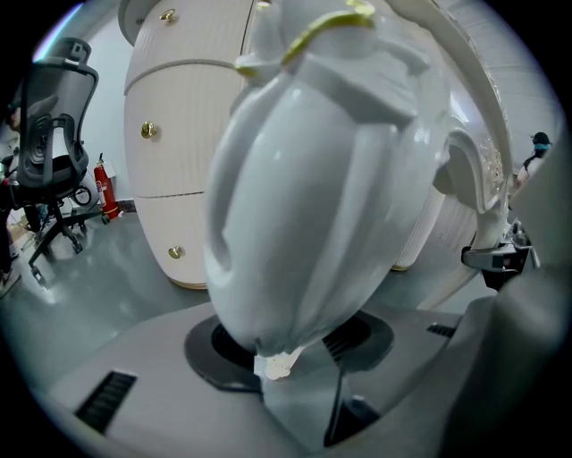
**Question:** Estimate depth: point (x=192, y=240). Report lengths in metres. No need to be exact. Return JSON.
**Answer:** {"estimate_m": 0.19}

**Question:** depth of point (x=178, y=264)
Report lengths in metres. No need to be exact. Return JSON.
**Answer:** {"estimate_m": 0.20}

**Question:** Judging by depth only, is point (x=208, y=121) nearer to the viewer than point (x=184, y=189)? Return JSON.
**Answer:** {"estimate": true}

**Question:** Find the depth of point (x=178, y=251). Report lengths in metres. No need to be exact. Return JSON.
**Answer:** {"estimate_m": 0.19}

